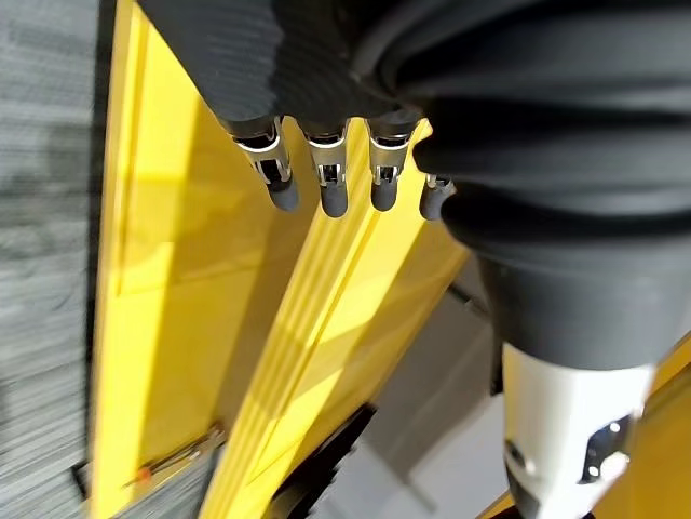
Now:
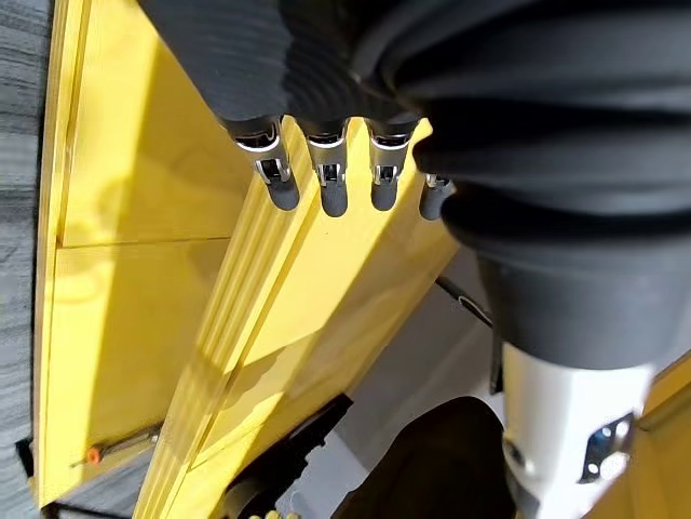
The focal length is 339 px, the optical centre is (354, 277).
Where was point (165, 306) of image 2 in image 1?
[201, 334]
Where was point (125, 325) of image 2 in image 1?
[168, 354]
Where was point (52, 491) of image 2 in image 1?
[108, 508]
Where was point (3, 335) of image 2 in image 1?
[61, 371]
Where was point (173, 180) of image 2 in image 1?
[204, 226]
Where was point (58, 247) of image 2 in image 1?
[115, 294]
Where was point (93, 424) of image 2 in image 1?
[143, 444]
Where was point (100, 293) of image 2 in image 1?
[148, 329]
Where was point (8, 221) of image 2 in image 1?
[63, 272]
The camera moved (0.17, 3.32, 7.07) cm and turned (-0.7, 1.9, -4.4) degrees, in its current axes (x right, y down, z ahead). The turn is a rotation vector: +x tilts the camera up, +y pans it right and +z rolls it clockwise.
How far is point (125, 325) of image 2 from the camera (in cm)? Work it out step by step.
Match in image 1: (168, 354)
Lens distortion: small
Without the rotation = (168, 354) rotated by (0.7, -1.9, 4.4) degrees = (148, 336)
Parallax in x = 148 − 125 = 23 px
Pixels from centre = 148 − 354 = -206 px
Depth = (focal length × move right − pixels from centre × move ahead) / parallax = (339 × 0.17 − (-206) × 7.07) / 23 = (57.63 − (-1456.42)) / 23 = 1514.05 / 23 = 65.8 cm
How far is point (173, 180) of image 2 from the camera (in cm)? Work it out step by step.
Match in image 1: (204, 226)
Lens distortion: small
Without the rotation = (204, 226) rotated by (0.7, -1.9, 4.4) degrees = (195, 209)
Parallax in y = 209 − 180 = 29 px
Pixels from centre = 209 − 277 = -68 px
Depth = (focal length × move down − pixels from centre × move ahead) / parallax = (339 × 3.32 − (-68) × 7.07) / 29 = (1125.48 − (-480.76)) / 29 = 1606.24 / 29 = 55.4 cm
